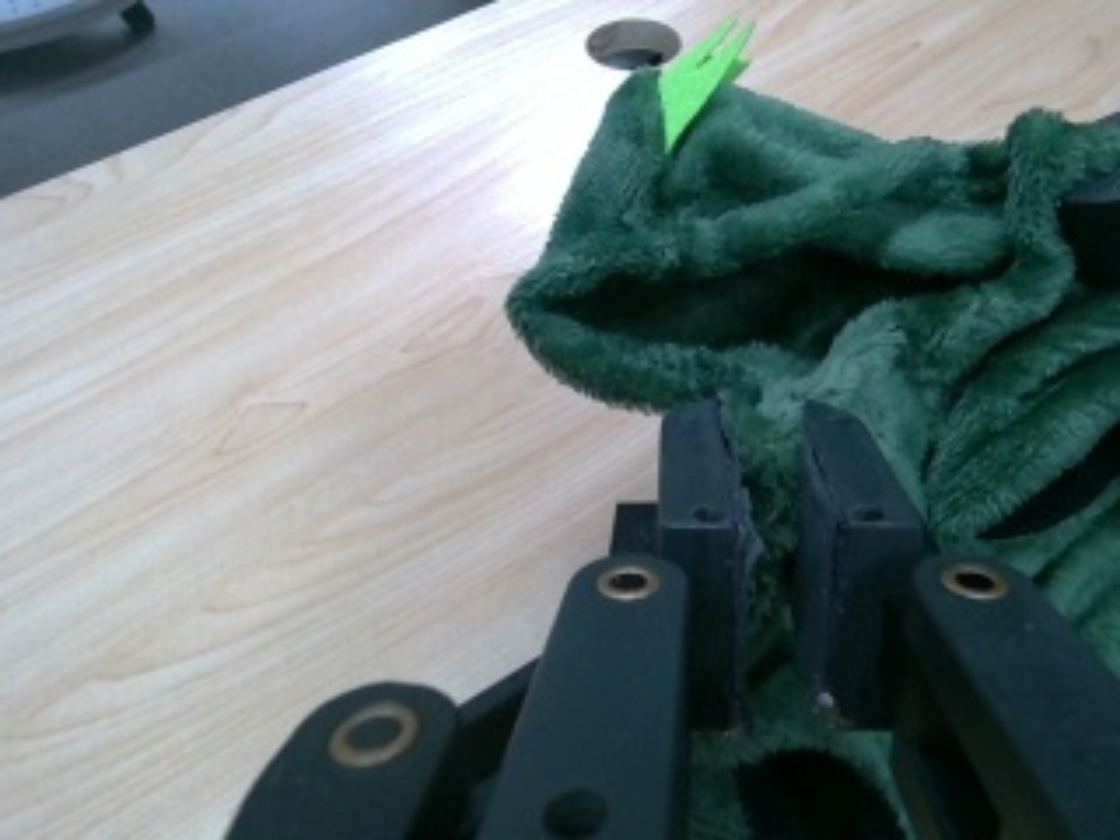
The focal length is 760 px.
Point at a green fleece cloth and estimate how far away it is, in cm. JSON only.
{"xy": [915, 330], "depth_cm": 12.4}
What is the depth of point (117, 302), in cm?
29.0
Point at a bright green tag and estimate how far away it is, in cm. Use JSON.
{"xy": [698, 71], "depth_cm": 14.2}
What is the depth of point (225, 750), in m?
0.200
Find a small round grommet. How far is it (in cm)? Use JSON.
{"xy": [631, 40], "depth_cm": 39.5}
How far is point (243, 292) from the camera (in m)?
0.294
